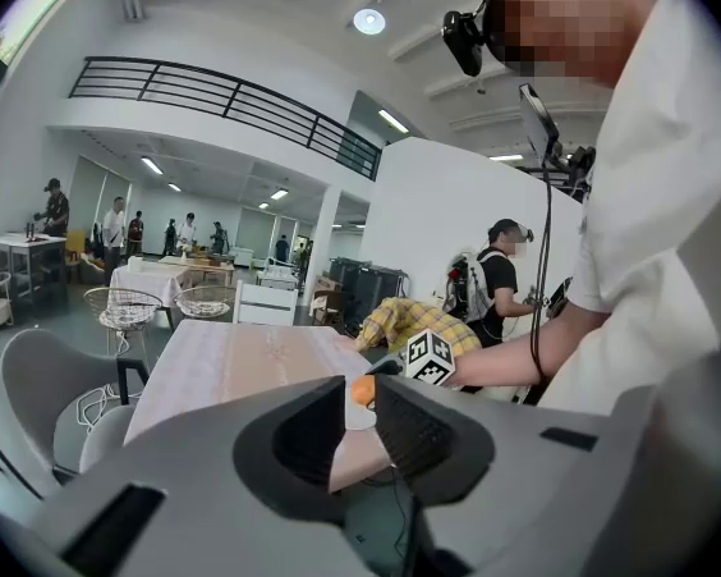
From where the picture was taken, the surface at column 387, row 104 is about 3.48 meters away.
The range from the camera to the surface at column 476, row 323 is 1.13 meters.
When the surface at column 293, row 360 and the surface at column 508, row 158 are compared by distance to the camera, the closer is the surface at column 293, row 360.
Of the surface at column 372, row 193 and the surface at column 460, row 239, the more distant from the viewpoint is the surface at column 372, row 193.
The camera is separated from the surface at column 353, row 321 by 2.81 meters.
